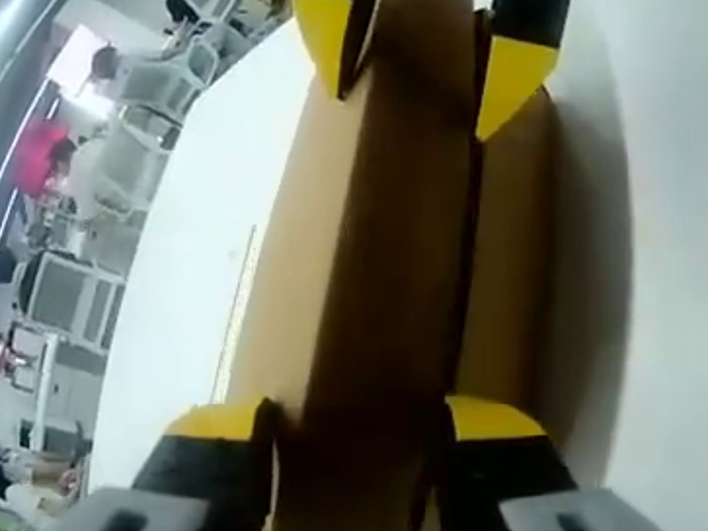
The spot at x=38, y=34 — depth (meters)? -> 3.685 meters
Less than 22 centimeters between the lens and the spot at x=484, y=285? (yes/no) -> yes
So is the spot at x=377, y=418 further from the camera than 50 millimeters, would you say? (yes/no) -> yes
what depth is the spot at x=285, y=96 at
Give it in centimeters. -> 55.5 centimeters
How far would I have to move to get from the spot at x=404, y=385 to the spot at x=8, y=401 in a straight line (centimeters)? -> 548.3 centimeters
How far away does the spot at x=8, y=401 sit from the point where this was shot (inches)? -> 134.2 inches
